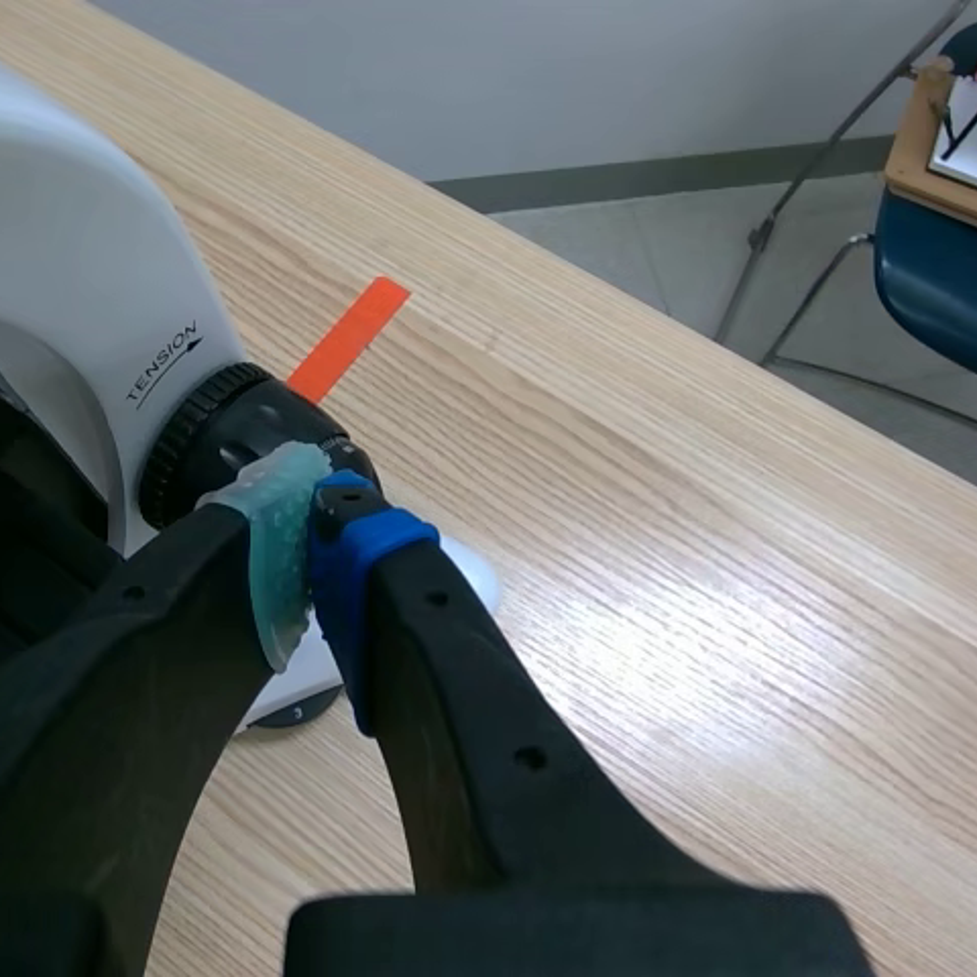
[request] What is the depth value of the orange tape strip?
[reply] Roughly 15.8 inches.
